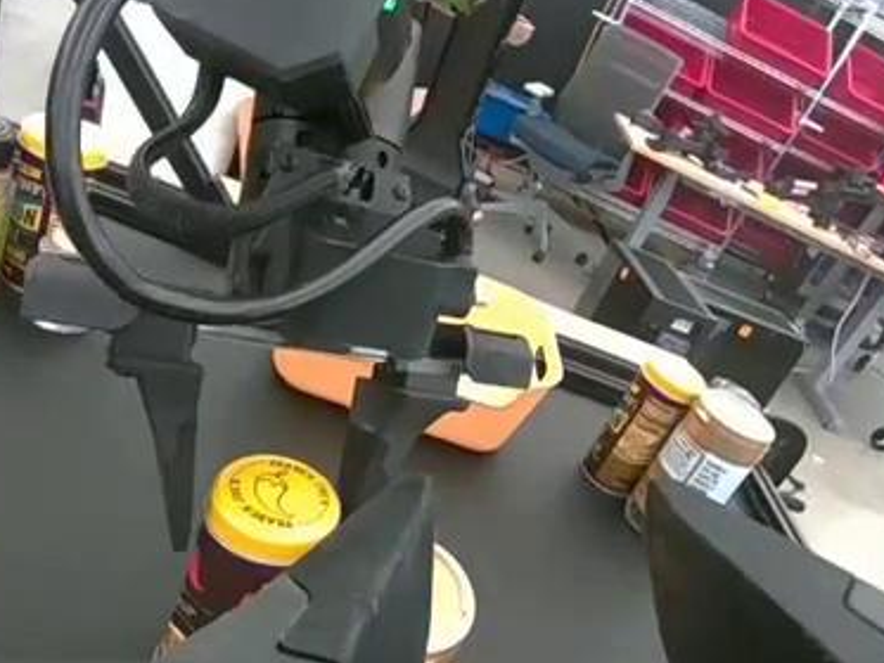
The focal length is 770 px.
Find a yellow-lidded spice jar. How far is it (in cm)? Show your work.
Position in the image: (667, 384)
Opposite edges: (597, 486), (684, 359)
Apparent size = sqrt((684 - 597)^2 + (486 - 359)^2) = 154 px
Physical size: about 11.7 cm
Distance from the camera = focal length * physical size / apparent size = 770 * 11.7 / 154 = 58.5 cm
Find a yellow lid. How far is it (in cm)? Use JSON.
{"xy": [273, 510], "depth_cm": 28.1}
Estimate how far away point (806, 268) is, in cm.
459.2
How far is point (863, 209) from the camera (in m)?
3.580
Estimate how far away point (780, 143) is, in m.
4.169
